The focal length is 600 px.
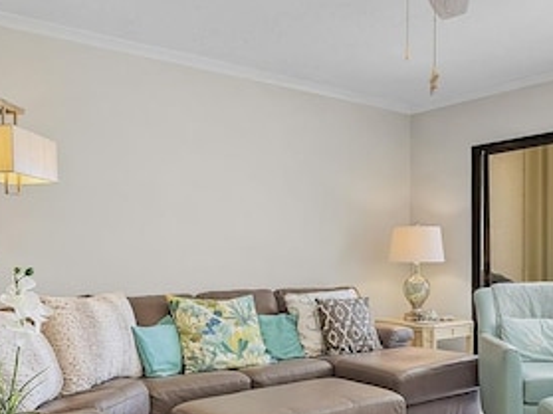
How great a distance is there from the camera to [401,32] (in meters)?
3.81

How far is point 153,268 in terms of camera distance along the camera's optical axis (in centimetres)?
423

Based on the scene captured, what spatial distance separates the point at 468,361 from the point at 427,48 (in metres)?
2.09

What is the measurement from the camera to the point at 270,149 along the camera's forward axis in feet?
15.7

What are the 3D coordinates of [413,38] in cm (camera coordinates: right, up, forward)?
(89, 106, 389)

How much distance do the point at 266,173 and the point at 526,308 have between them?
2204 millimetres

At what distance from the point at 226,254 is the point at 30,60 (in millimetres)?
1680

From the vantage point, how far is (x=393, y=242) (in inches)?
189

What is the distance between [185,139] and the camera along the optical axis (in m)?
4.44

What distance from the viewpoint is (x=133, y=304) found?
3.80 metres

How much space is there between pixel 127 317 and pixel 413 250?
7.34 ft

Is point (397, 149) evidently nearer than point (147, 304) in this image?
No

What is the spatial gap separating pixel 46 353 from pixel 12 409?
4.84 feet

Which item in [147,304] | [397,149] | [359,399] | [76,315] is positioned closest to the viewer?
[359,399]

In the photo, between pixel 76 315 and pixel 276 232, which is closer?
pixel 76 315

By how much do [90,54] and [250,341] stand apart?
6.71ft

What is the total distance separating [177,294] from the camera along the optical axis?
424 cm

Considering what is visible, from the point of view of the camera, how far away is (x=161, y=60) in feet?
14.4

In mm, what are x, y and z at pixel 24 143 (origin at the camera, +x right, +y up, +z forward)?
(-1010, 238, 2762)

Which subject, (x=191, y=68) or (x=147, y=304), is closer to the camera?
(x=147, y=304)

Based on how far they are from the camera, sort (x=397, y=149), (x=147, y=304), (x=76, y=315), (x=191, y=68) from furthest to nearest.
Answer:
(x=397, y=149) → (x=191, y=68) → (x=147, y=304) → (x=76, y=315)

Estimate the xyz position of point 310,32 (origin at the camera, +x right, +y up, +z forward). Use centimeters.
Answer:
(24, 107, 394)

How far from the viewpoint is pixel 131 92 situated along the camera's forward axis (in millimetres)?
4266
